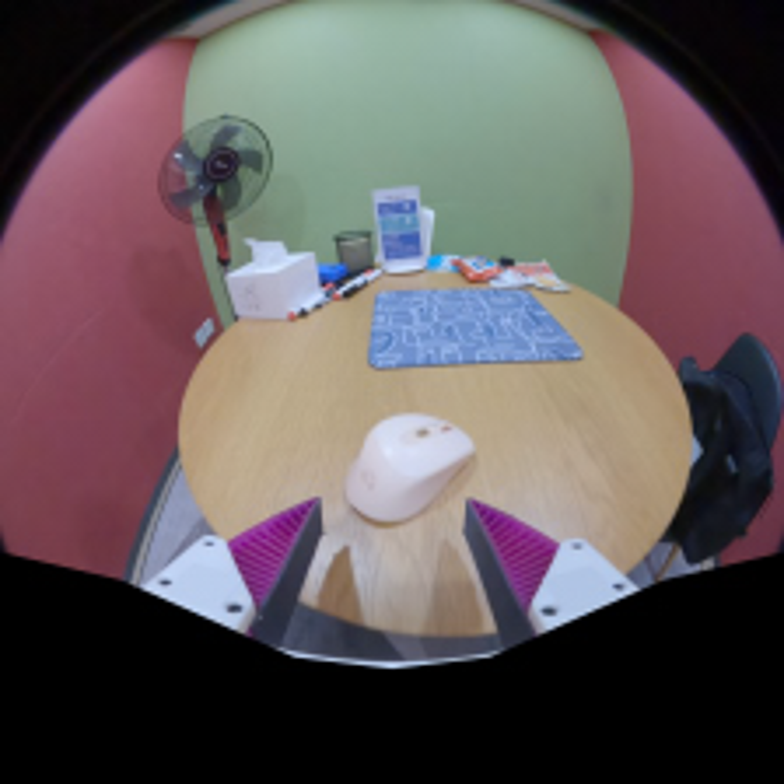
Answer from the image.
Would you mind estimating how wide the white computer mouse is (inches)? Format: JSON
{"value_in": 2.6}
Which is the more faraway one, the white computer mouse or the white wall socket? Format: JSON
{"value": "white wall socket"}
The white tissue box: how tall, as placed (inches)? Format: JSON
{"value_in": 3.7}
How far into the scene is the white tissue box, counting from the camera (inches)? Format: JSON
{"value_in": 19.2}
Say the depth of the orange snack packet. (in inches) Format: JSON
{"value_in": 23.7}
